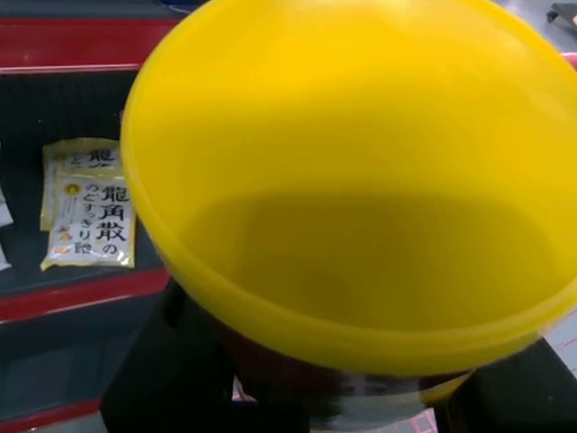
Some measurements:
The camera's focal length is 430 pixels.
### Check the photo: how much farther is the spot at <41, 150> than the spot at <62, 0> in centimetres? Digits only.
41.5

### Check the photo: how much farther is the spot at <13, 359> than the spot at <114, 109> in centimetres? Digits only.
14.5

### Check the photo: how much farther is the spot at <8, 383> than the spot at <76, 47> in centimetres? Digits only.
54.5

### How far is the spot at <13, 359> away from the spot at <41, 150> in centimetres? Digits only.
46.8

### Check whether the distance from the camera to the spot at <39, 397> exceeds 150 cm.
No.

